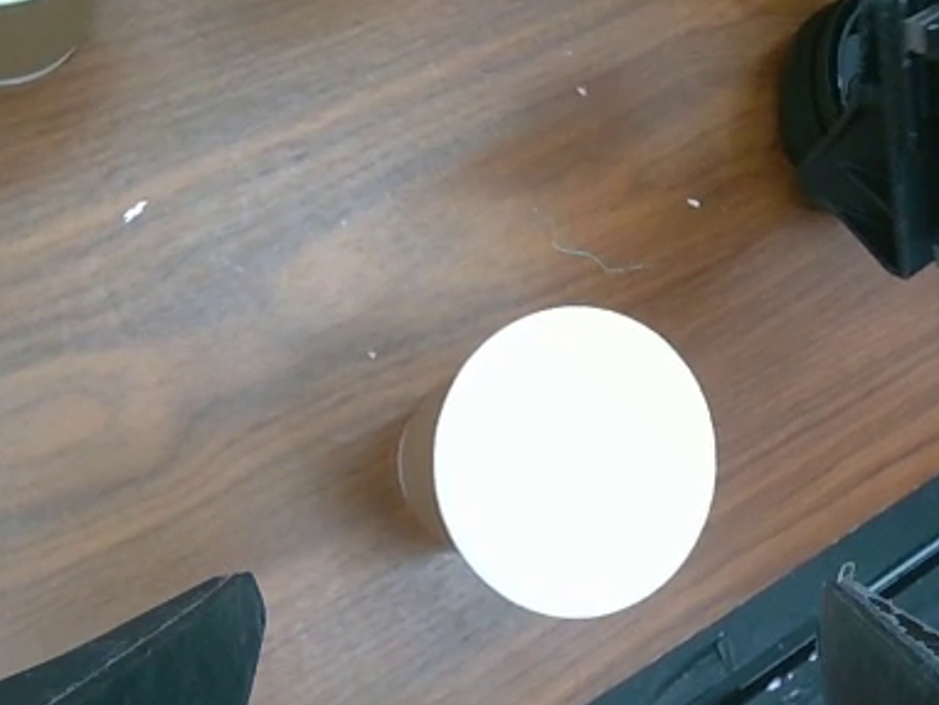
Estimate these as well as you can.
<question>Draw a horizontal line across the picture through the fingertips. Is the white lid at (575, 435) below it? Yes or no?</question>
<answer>no</answer>
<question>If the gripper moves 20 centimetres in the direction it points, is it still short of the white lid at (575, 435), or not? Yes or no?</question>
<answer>no</answer>
